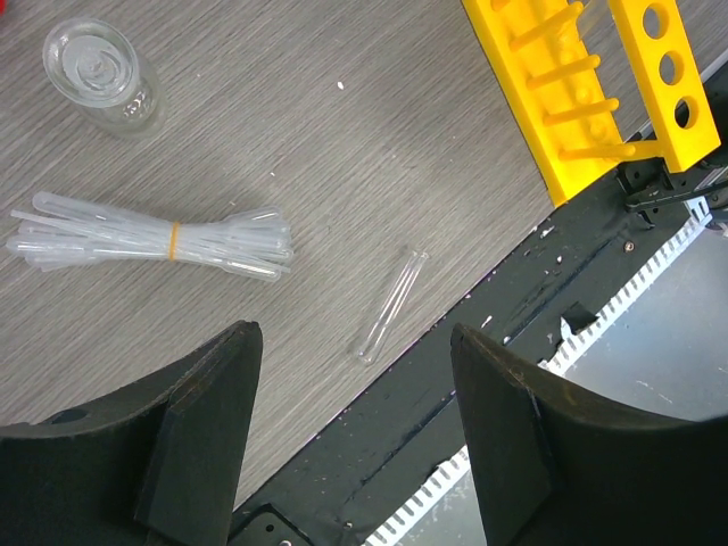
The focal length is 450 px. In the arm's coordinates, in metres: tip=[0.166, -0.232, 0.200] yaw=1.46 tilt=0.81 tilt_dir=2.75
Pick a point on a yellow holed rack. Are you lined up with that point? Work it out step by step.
Yellow holed rack: at (544, 67)
Going straight down, the gripper lands at: (285, 274)
Offset right in the picture ≈ 0.201 m
Offset up in the picture ≈ 0.160 m
Picture right, in the arm's axes = (cos(yaw), sin(yaw)) = (cos(1.46), sin(1.46)) = (0.111, 0.994)
Picture up, in the arm's axes = (-sin(yaw), cos(yaw)) = (-0.994, 0.111)
Move = offset right × picture right + offset up × picture up = 0.201 × (0.111, 0.994) + 0.160 × (-0.994, 0.111) = (-0.137, 0.218) m
New position = tip + move = (0.166, -0.232) + (-0.137, 0.218) = (0.029, -0.014) m
Length of the move = √((-0.137)² + 0.218²) = 0.257 m
Lined up (within 0.02 m)? 0.257 ≥ 0.02, so no
